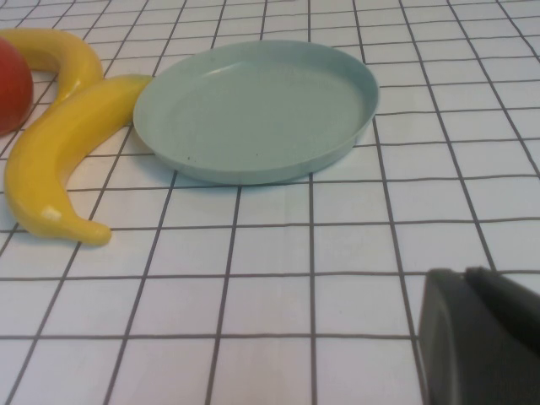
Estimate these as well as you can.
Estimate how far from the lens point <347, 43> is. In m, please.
Roughly 0.49 metres

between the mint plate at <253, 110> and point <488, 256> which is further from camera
The mint plate at <253, 110>

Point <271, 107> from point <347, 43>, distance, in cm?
Roughly 14 centimetres

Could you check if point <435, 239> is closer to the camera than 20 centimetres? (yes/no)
No

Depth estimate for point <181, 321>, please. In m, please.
Roughly 0.27 metres

